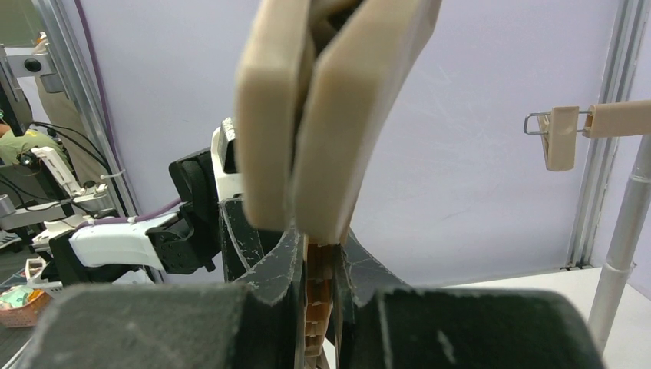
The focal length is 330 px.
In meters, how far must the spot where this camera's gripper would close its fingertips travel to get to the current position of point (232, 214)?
0.111

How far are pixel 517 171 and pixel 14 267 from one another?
3.286 metres

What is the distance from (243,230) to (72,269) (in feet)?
1.221

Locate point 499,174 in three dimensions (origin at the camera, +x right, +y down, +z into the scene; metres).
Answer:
(0.387, -0.025, 0.727)

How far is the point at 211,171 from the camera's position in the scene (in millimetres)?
316

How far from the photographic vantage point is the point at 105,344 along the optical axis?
31 millimetres

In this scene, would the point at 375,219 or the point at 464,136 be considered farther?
the point at 375,219

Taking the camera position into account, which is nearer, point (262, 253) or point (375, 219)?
point (262, 253)

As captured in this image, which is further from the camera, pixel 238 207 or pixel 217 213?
pixel 217 213

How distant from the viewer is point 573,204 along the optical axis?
761mm

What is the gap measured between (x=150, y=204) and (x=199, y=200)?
474mm

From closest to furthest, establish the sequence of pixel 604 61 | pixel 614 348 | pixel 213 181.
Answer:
pixel 213 181 → pixel 614 348 → pixel 604 61

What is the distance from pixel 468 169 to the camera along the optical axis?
721 mm

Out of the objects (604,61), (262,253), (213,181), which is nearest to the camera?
(262,253)

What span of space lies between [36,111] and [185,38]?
0.347 metres

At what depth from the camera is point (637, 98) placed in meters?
0.634

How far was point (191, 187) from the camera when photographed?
0.316 meters

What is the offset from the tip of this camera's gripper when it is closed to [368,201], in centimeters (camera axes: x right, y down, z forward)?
(10.3, 1.8, 59.5)

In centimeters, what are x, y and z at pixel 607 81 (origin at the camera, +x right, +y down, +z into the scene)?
(56.1, -20.7, 65.0)

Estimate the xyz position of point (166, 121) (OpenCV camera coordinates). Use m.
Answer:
(-0.311, -0.128, 0.653)

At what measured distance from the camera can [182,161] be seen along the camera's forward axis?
0.315 m

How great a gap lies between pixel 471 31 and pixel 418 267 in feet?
1.738

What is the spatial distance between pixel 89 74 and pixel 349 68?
2.347ft

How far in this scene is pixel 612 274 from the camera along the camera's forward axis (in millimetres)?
394

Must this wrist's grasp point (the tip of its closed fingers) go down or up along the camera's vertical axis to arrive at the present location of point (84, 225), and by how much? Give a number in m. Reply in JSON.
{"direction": "down", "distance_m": 0.041}

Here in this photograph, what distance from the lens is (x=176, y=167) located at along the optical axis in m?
0.321

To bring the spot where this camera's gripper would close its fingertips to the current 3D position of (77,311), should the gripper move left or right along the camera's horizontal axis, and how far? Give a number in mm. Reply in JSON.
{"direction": "left", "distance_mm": 23}
